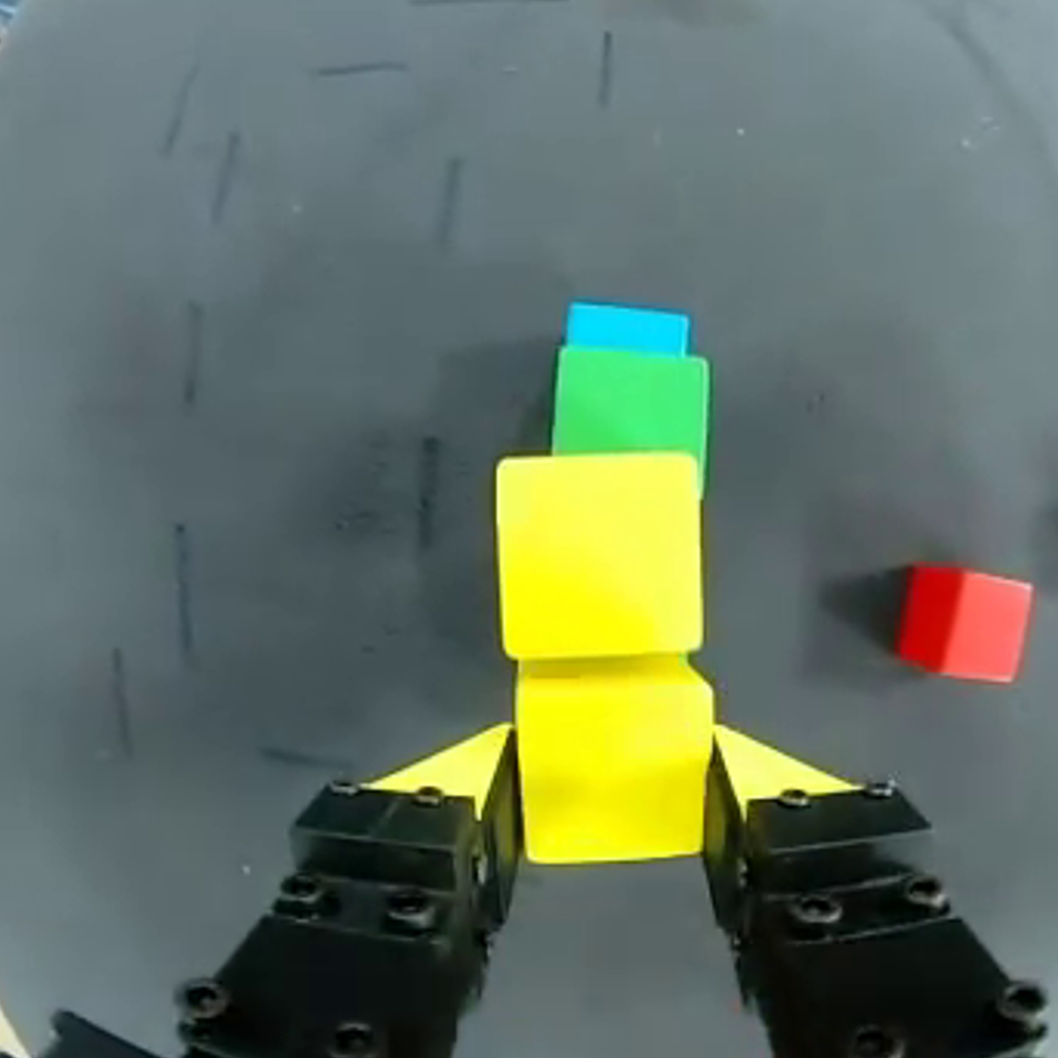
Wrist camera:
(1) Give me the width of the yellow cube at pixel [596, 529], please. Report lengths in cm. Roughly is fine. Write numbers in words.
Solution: Three centimetres
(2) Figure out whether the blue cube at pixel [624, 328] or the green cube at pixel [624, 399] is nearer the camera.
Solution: The green cube
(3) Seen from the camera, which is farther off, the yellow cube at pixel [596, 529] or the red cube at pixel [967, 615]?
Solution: The red cube
